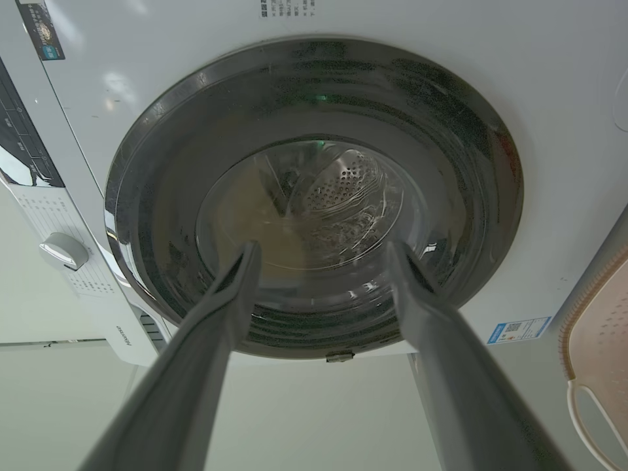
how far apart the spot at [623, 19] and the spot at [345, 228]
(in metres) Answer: ~0.388m
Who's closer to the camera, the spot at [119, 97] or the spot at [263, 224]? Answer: the spot at [119, 97]
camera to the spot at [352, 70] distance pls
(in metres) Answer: ~0.291m
